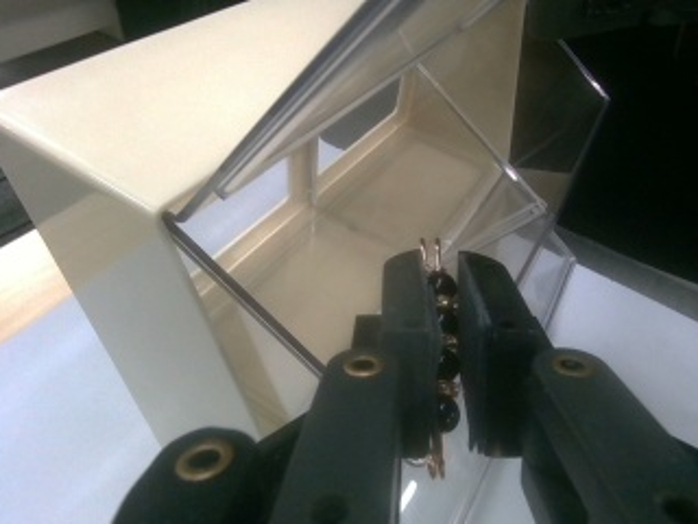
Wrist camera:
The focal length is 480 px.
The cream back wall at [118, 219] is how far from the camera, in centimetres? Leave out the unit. 11.9
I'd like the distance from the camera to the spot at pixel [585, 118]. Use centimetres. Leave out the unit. 26.7
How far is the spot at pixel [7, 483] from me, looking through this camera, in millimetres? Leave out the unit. 298
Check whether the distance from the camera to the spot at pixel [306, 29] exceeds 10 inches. nope
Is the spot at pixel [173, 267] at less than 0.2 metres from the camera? yep
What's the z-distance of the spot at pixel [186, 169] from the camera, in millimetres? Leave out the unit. 119
